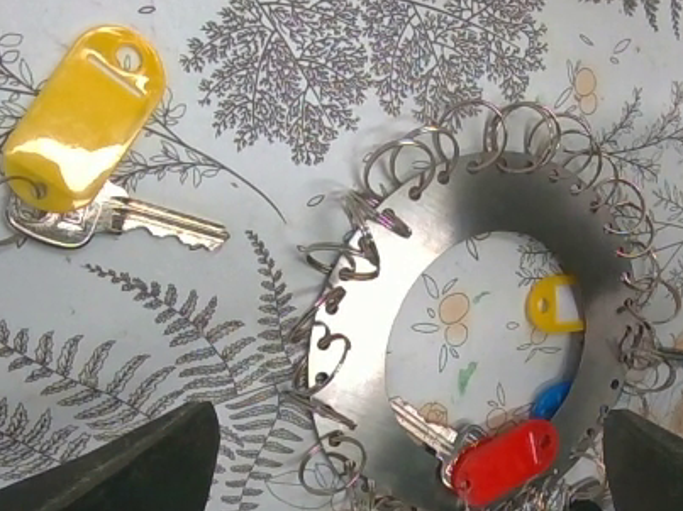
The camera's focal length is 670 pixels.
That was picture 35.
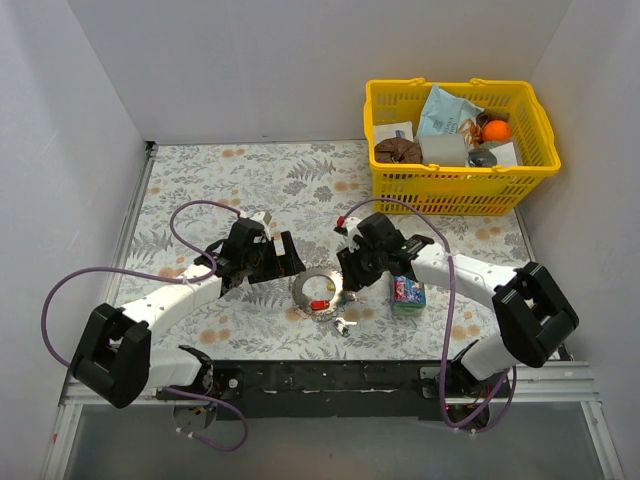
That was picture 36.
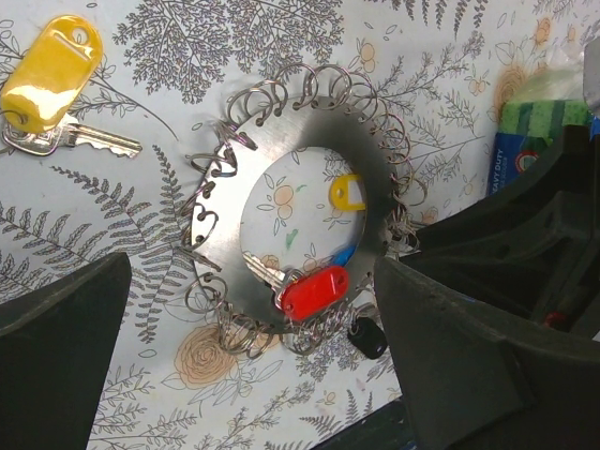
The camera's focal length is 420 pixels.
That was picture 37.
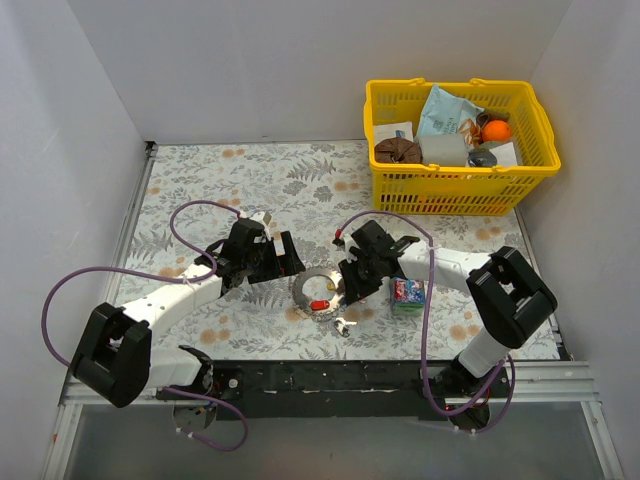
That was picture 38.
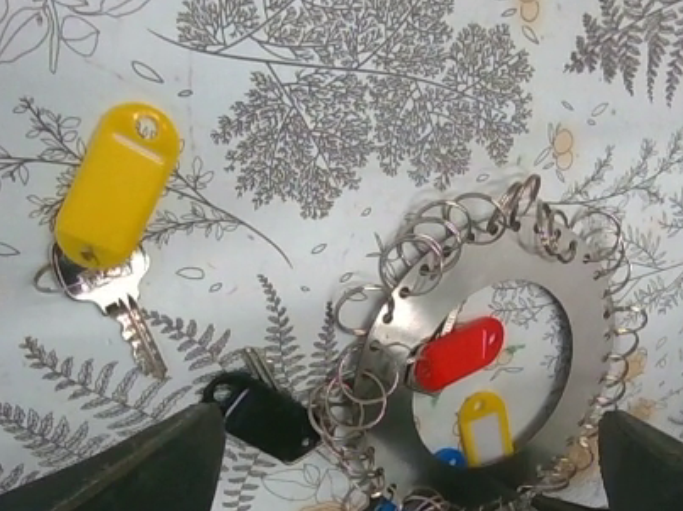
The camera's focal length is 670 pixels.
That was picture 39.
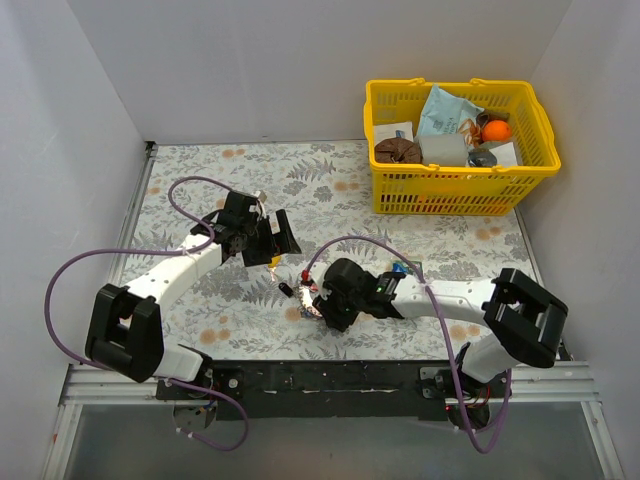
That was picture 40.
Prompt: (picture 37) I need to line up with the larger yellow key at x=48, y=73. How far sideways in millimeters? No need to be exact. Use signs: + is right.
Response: -77

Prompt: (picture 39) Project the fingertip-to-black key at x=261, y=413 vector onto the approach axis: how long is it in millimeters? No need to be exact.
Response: 51

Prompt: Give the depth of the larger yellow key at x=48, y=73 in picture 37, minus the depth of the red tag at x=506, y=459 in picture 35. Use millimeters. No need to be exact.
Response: -97

